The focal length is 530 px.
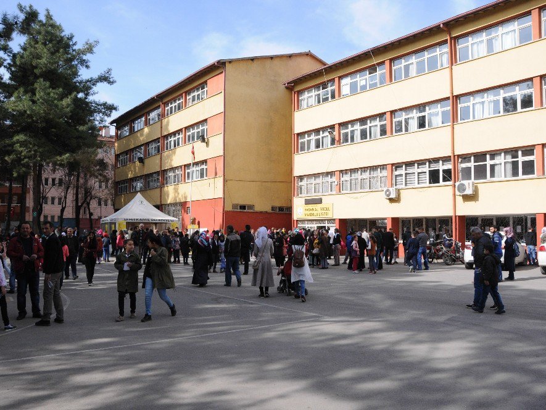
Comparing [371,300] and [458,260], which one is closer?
[371,300]

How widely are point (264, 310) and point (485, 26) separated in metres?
21.8

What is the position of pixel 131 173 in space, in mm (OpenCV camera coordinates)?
(-14932, -3357, 55217)

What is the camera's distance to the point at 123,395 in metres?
5.18

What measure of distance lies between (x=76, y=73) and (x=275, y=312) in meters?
31.8

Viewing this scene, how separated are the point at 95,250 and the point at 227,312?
728cm

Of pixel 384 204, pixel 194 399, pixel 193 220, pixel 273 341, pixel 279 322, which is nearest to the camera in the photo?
pixel 194 399

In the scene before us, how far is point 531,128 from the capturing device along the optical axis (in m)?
24.3

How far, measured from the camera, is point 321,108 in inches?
1400

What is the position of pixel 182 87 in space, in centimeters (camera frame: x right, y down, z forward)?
(-769, -1002, 4469)

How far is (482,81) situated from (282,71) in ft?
57.7

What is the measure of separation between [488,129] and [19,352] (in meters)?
24.1

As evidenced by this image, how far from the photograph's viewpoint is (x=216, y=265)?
22.6 metres

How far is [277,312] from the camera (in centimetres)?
1068

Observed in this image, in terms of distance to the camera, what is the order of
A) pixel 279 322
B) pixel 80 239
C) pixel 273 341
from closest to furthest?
pixel 273 341
pixel 279 322
pixel 80 239

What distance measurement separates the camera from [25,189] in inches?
1640

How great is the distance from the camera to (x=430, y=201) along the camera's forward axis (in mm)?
28468

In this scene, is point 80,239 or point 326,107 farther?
point 326,107

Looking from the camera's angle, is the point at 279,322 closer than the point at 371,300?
Yes

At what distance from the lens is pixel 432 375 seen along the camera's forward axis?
5905 mm

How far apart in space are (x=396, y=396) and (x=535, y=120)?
889 inches

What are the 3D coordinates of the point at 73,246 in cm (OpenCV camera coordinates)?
(-653, 137, 1708)

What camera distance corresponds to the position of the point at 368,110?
32165 millimetres
